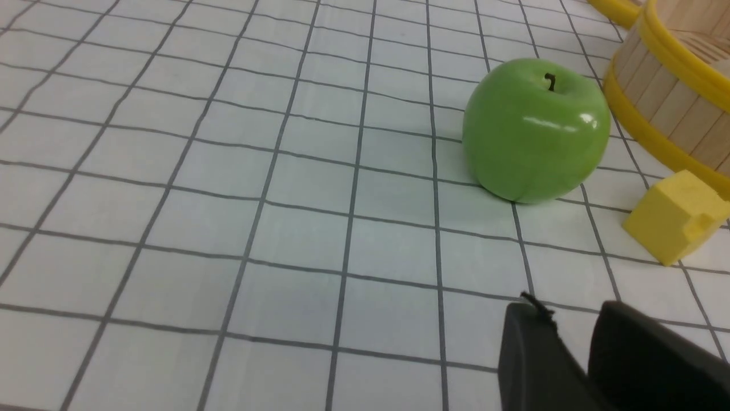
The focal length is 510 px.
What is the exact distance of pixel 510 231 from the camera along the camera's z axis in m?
0.289

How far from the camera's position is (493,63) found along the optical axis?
1.396 feet

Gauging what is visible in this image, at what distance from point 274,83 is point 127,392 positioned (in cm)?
22.1

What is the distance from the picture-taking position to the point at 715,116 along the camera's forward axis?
32.6 cm

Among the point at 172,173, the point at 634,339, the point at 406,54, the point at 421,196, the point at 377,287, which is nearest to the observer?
the point at 634,339

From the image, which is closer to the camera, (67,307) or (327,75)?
(67,307)

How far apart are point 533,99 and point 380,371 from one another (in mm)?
155

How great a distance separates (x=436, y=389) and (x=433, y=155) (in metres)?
0.156

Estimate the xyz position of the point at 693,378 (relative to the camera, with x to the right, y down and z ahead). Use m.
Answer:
(0.056, 0.029, 0.087)

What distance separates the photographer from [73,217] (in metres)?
0.245

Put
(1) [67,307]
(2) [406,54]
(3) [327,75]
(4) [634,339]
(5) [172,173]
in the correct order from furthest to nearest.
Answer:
(2) [406,54]
(3) [327,75]
(5) [172,173]
(1) [67,307]
(4) [634,339]

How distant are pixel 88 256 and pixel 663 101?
1.190 ft

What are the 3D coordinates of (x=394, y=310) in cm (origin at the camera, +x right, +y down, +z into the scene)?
(1.4, 4.9, 23.9)

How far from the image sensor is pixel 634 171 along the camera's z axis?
1.152 ft

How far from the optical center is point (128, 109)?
307mm

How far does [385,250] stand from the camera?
263mm

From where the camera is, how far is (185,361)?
0.672 feet

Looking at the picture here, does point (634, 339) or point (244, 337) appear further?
point (244, 337)

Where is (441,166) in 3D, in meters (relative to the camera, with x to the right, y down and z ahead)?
(0.048, -0.024, 0.320)

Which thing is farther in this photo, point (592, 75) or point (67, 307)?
point (592, 75)

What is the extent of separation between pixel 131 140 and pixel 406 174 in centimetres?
15.7

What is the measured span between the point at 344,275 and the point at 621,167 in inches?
8.67

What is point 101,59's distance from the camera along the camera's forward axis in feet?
1.107
